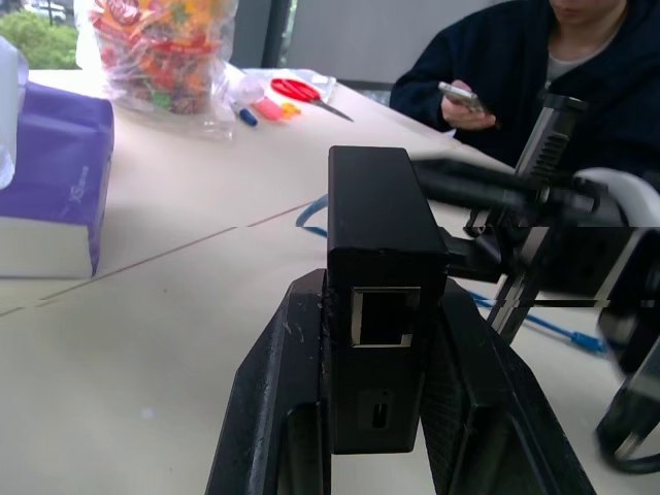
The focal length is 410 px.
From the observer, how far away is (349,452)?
8.9 cm

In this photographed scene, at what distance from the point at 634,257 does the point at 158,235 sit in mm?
251

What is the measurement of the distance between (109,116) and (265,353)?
0.773 ft

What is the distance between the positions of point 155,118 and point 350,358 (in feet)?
1.243

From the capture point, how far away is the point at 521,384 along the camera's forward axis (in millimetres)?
62

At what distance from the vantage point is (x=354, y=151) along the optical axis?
0.335 ft

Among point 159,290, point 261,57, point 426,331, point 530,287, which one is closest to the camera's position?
point 426,331

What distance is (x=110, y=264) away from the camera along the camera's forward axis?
0.232 m

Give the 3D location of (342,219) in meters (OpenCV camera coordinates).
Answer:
(0.002, -0.006, 0.075)

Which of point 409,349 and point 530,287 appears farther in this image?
point 530,287

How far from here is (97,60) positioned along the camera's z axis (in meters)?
0.364

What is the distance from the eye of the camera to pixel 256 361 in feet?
0.217

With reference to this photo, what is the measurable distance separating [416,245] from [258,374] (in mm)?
33

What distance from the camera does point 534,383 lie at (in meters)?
0.062

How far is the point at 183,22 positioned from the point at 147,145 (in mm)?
119

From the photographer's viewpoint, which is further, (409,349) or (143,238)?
(143,238)

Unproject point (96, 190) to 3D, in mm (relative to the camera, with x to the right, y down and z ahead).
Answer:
(-118, -30, 203)

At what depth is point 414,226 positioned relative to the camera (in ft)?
0.241

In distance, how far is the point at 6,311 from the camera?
189 mm

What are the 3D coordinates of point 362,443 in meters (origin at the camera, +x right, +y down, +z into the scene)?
(0.007, 0.042, 0.088)

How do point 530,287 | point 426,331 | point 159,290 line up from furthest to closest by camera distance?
1. point 159,290
2. point 530,287
3. point 426,331

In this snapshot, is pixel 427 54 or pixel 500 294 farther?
pixel 427 54

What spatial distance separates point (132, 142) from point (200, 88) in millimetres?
110
